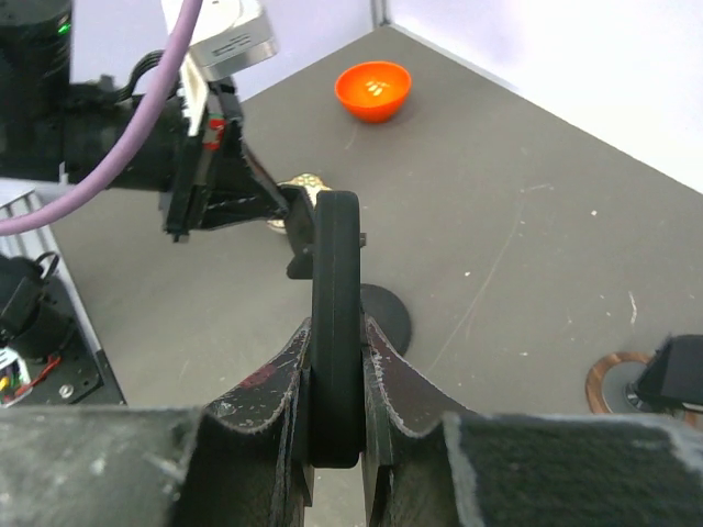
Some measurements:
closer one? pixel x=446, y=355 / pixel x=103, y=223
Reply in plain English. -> Going with pixel x=446, y=355.
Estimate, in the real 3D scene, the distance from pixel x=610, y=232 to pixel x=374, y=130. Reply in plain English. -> 36.6 cm or so.
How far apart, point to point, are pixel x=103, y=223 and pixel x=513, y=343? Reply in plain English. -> Roughly 59.4 cm in a straight line.
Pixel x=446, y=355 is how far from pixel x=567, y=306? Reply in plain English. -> Straight line: 14.8 cm.
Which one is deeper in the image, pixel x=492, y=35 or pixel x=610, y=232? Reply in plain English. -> Pixel x=492, y=35 sits farther back.
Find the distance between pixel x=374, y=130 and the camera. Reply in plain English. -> That's 68.0 cm.
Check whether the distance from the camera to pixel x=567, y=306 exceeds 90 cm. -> nope
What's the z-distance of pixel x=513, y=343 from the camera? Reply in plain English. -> Looks like 46.2 cm.
